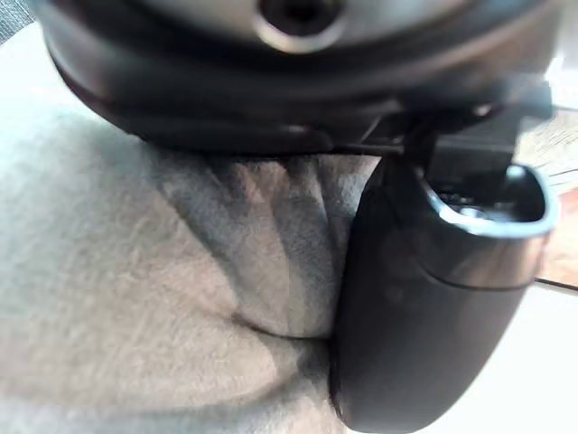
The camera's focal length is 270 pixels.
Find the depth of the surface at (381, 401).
0.078 metres
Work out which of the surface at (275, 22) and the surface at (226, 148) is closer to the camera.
The surface at (275, 22)
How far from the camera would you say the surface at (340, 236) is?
0.073 metres
